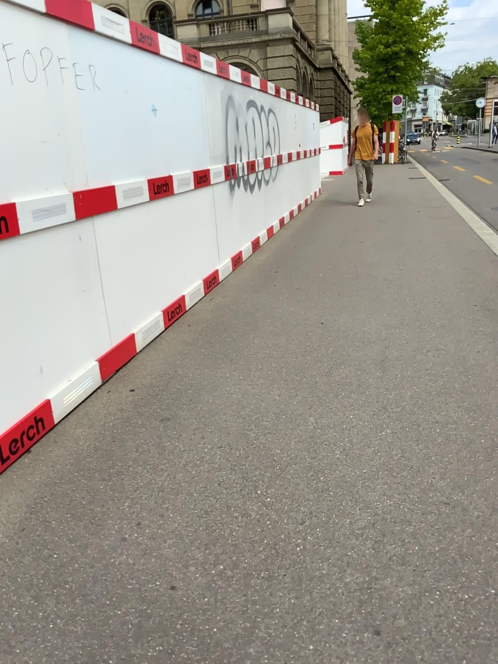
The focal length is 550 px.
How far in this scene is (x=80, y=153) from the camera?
3.04 m

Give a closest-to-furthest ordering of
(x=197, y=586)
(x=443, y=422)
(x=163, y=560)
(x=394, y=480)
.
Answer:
(x=197, y=586) → (x=163, y=560) → (x=394, y=480) → (x=443, y=422)

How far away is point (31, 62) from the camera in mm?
2605

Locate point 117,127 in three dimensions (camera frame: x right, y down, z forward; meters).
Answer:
(-0.84, -1.28, 3.46)

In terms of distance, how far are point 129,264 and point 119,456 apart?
1.55 metres

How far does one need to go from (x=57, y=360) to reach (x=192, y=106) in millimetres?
2845

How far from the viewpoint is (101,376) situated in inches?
130

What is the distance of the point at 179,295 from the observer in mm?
4547

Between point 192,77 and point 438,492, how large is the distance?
13.0ft

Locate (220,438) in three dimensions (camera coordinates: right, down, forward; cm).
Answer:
(-14, 52, 265)

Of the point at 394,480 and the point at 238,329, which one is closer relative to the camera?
the point at 394,480

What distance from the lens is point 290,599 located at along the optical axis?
1710 millimetres

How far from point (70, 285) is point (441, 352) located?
7.69 feet

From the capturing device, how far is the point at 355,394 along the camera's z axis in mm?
3066

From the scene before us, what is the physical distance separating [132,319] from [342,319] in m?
1.62

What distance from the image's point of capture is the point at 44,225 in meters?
2.73

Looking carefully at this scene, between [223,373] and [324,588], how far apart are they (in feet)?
5.87

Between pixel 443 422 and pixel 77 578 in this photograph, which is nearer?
pixel 77 578

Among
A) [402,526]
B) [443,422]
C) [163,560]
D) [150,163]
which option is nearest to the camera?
[163,560]

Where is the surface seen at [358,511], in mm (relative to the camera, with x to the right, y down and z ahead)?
(413, 692, 2107)

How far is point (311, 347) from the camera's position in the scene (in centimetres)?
375

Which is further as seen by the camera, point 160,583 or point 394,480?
point 394,480

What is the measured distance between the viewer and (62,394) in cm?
290
